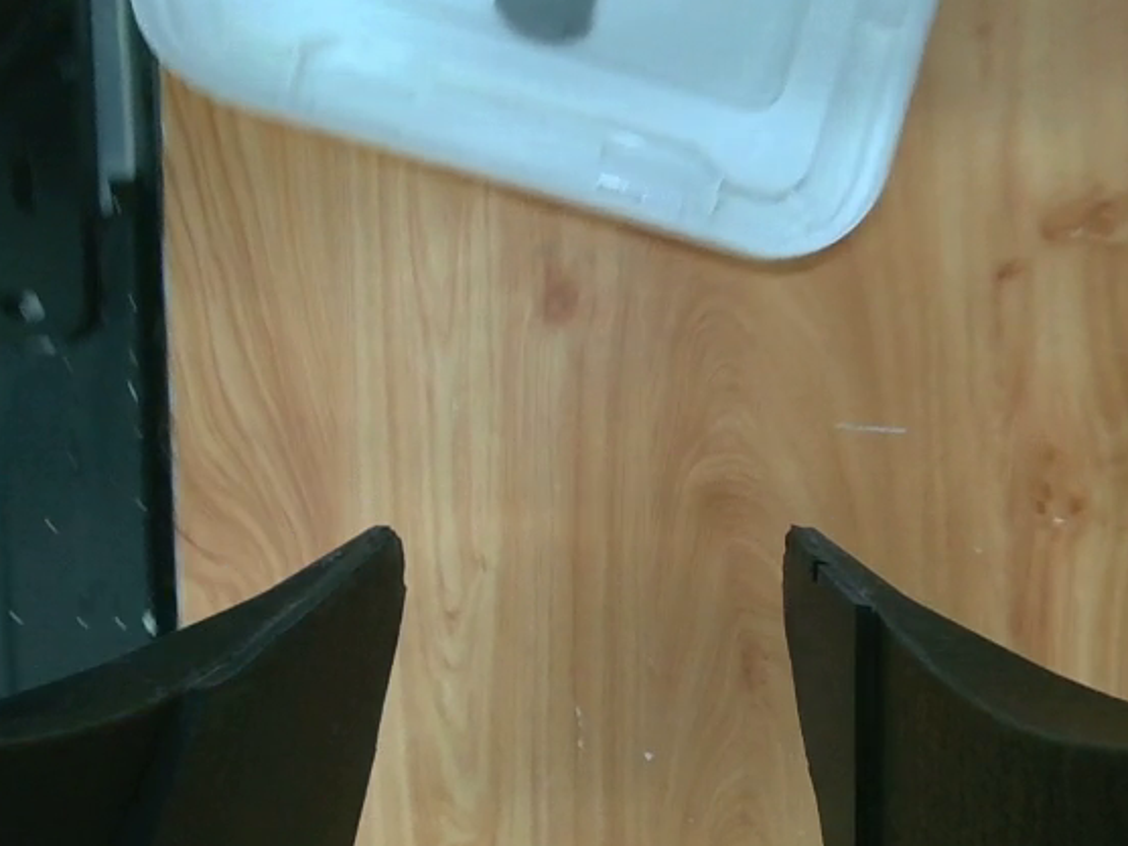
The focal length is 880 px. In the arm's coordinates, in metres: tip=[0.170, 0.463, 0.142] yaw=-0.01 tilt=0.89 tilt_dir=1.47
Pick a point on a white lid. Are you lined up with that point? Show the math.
White lid: at (702, 118)
Spot straight below the gripper: (566, 504)
Gap right in the image ≈ 0.041 m
Gap up in the image ≈ 0.115 m
Image right, in the arm's axes = (cos(yaw), sin(yaw)) = (cos(-0.01), sin(-0.01)) = (1.000, -0.010)
Image up, in the arm's axes = (-sin(yaw), cos(yaw)) = (0.010, 1.000)
Move = gap right × image right + gap up × image up = 0.041 × (1.000, -0.010) + 0.115 × (0.010, 1.000) = (0.042, 0.115) m
New position = tip + move = (0.170, 0.463) + (0.042, 0.115) = (0.212, 0.578) m
Distance to move = √(0.042² + 0.115²) = 0.122 m
Lined up (within 0.02 m)? 0.122 ≥ 0.02, so no
